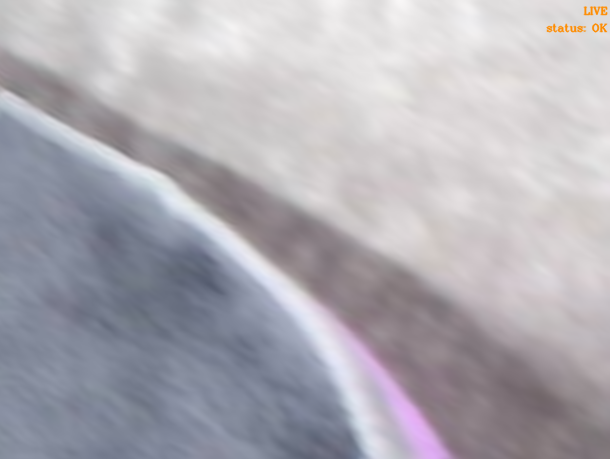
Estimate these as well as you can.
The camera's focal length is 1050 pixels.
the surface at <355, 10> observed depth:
20 cm
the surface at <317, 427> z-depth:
16 cm
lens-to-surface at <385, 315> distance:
17 cm
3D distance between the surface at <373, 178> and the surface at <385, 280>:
2 cm
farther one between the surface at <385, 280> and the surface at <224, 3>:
the surface at <224, 3>
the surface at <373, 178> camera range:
18 cm
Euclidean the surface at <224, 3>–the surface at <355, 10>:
3 cm
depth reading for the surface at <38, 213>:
22 cm
